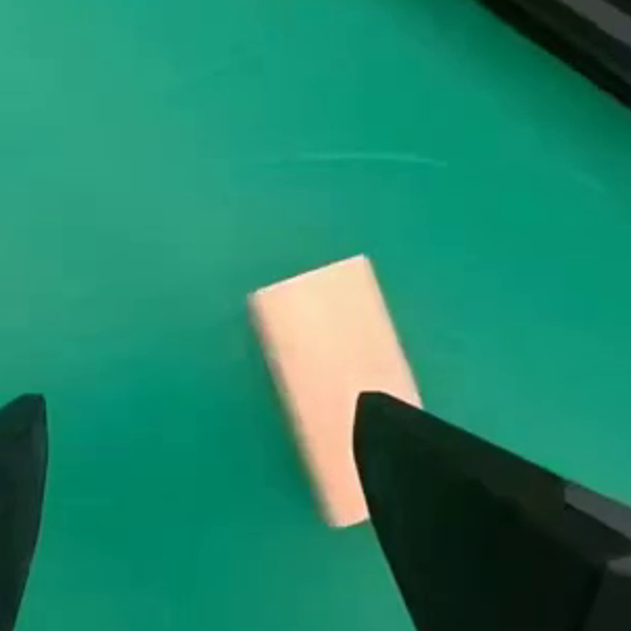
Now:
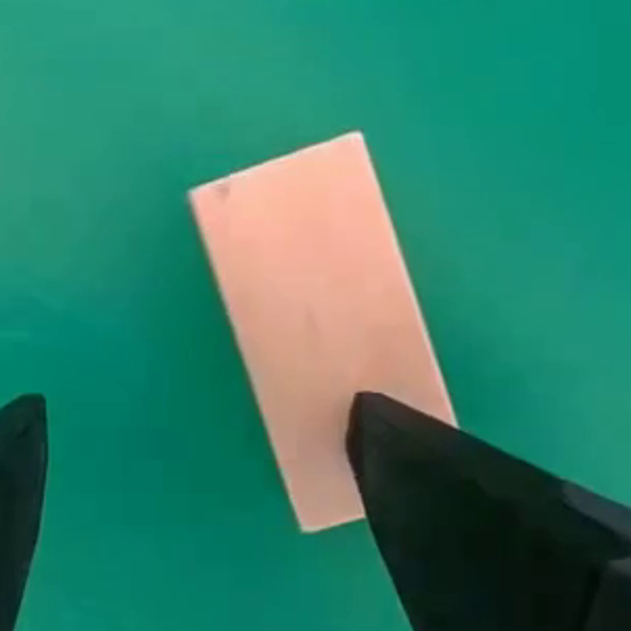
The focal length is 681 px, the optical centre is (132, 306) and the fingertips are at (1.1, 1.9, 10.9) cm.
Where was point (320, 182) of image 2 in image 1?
[340, 292]
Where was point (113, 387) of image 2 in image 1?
[188, 435]
